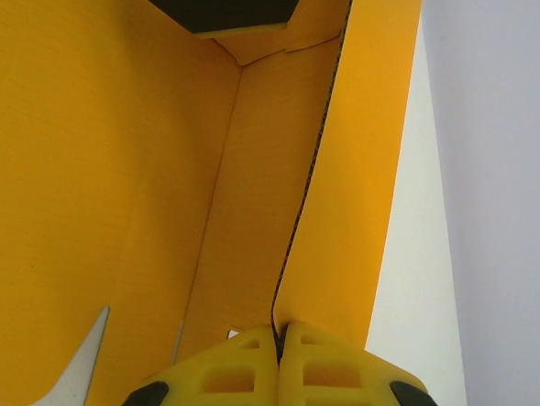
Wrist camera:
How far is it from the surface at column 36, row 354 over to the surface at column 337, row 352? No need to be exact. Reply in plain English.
The estimated distance from the surface at column 337, row 352 to the surface at column 36, row 354 is 12 cm.
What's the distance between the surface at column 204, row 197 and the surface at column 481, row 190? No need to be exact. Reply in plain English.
The direct distance between the surface at column 204, row 197 and the surface at column 481, row 190 works out to 37 cm.
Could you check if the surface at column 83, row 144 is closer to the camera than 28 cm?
yes
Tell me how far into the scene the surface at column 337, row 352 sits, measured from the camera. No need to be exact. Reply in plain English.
The depth at the surface at column 337, row 352 is 7 cm.
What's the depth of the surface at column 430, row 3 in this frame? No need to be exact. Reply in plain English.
The camera is separated from the surface at column 430, row 3 by 39 cm.
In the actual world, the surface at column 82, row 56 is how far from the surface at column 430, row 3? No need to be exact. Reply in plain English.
The straight-line distance between the surface at column 82, row 56 and the surface at column 430, row 3 is 39 cm.
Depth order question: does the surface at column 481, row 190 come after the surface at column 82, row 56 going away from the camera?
yes
